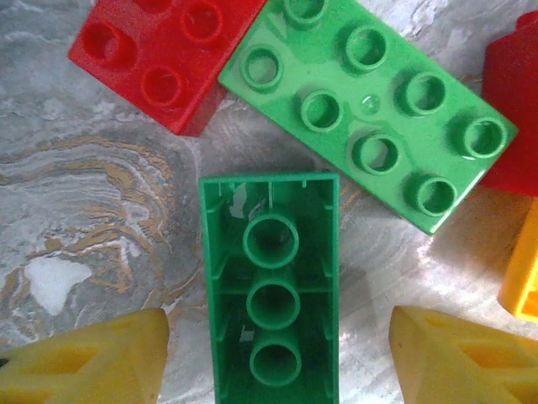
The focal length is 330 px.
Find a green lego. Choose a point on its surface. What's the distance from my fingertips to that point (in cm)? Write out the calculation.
Where the fingertips would meet: pixel (277, 326), depth ≈ 9.3 cm
Green lego: pixel (316, 63), depth ≈ 7.4 cm
Forward = object depth − fingertip depth = 7.4 − 9.3 = -1.9 cm
Right of the fingertips ≈ 0.8 cm
Down from the fingertips ≈ -6.6 cm
Total distance = √(forward² + right² + down²) = √((-1.9)² + 0.8² + (-6.6)²) = 6.9 cm
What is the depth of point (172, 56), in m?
0.075
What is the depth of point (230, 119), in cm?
9.5
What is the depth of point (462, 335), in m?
0.071
